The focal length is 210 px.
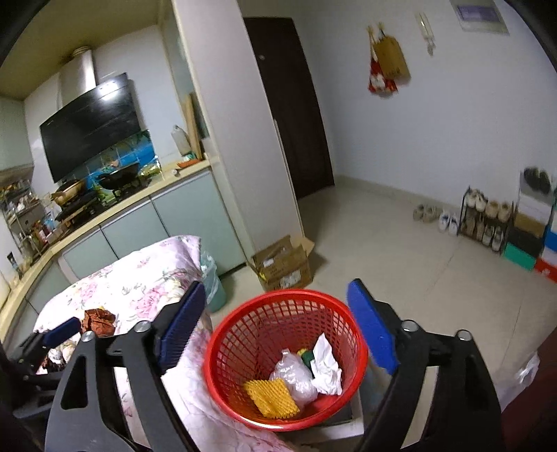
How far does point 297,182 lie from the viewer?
2181 millimetres

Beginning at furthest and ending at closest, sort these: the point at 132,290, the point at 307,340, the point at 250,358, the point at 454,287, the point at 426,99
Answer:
the point at 426,99
the point at 454,287
the point at 132,290
the point at 307,340
the point at 250,358

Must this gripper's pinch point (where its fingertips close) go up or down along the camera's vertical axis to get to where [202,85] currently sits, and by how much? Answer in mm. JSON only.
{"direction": "up", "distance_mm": 656}

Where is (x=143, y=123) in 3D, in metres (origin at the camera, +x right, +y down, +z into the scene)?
(-1.016, -0.802, 1.262)

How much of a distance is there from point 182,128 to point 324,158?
1499 millimetres

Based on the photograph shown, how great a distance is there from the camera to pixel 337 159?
7.317 ft

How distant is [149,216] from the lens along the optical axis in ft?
3.434

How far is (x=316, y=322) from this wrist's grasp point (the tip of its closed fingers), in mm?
224

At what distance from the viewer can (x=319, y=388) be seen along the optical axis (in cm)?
26.2

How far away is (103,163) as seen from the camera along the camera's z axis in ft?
3.921

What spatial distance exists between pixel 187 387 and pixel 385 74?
1868 mm

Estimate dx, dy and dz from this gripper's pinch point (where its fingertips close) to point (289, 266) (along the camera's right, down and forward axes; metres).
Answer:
(0.063, 0.158, 0.955)

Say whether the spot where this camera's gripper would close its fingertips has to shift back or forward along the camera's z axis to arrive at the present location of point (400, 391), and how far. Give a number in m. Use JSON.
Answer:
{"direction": "back", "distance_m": 0.088}

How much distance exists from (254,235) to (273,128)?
0.552m

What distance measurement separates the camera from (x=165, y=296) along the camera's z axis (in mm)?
336

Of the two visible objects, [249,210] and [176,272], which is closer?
[176,272]

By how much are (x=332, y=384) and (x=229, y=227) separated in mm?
1172

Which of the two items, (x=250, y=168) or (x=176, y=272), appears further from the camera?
(x=250, y=168)

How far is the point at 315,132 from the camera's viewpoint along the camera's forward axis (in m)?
2.080

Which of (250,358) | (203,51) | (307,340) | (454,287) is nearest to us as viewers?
(250,358)

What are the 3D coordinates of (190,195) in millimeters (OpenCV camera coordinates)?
(-483, -187, 1134)

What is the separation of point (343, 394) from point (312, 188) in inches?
88.37

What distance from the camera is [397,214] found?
5.057ft

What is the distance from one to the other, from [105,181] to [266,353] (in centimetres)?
130.5

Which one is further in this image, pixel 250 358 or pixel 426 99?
pixel 426 99

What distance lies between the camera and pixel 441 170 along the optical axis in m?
1.244

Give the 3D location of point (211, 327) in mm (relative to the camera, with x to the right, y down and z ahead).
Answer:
(-114, 173, 335)
